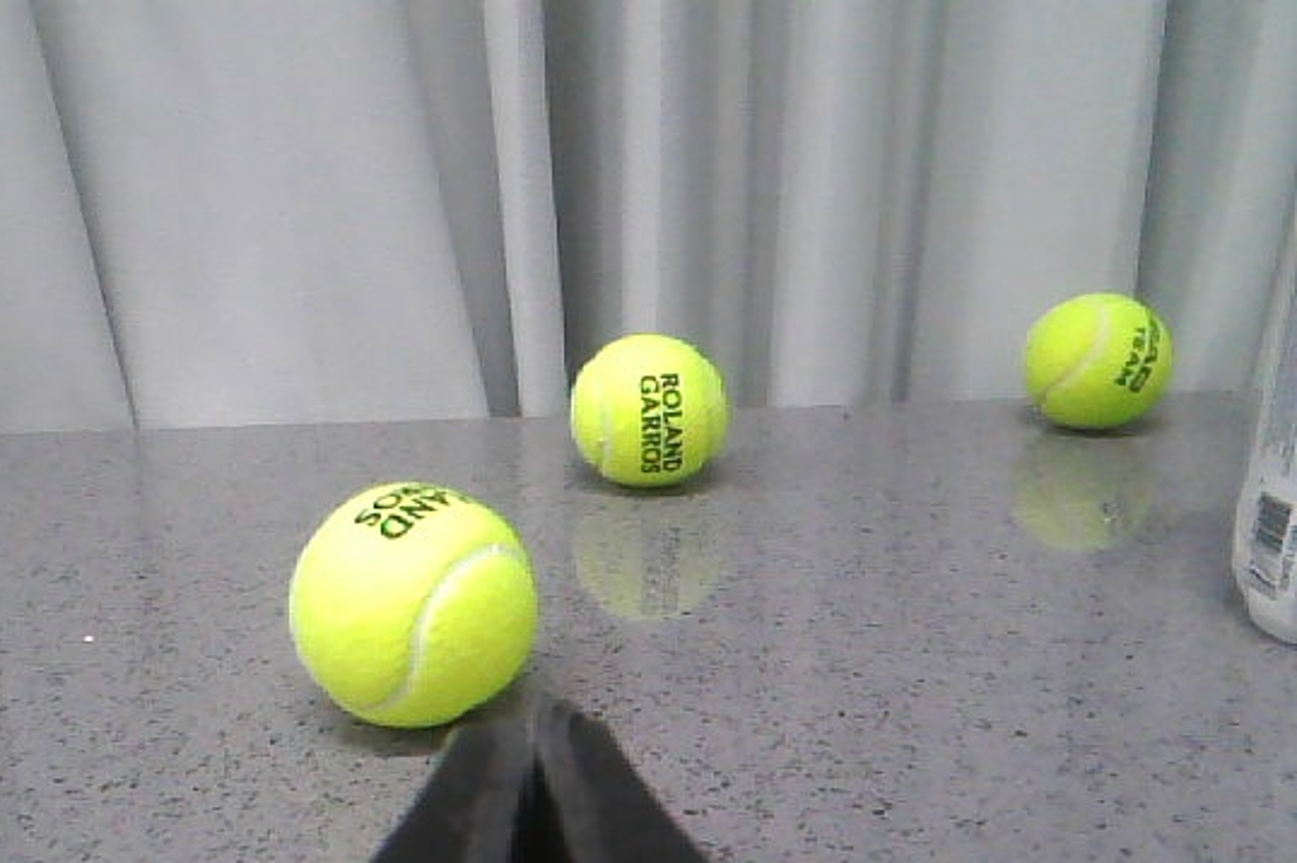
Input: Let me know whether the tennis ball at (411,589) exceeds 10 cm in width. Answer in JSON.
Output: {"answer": false}
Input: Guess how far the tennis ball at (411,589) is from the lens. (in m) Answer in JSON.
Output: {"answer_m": 0.30}
